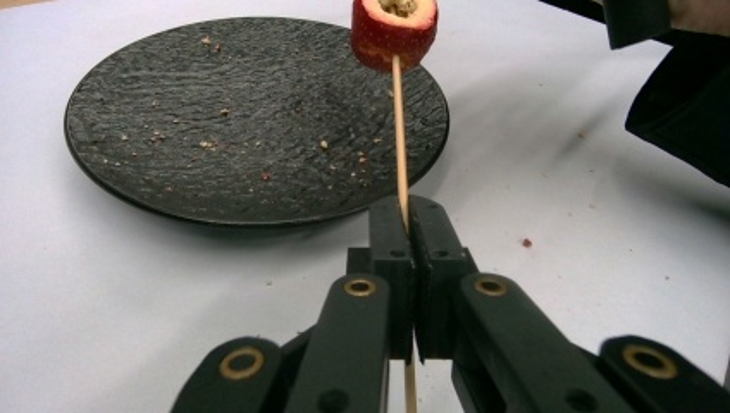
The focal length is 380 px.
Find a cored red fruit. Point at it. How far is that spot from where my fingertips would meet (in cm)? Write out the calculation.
Where the fingertips would meet: at (397, 231), depth: about 11.4 cm
Cored red fruit: at (393, 23), depth: about 14.8 cm
Forward = object depth - fingertip depth = 14.8 - 11.4 = 3.4 cm
Right of the fingertips: about 0.2 cm
Down from the fingertips: about -8.0 cm
Total distance = sqrt(forward^2 + right^2 + down^2) = sqrt(3.4^2 + 0.2^2 + (-8.0)^2) = 8.7 cm
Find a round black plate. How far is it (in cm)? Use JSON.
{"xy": [229, 117], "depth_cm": 21.8}
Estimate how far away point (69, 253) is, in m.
0.160
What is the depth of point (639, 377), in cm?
5.2
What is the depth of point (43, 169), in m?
0.191
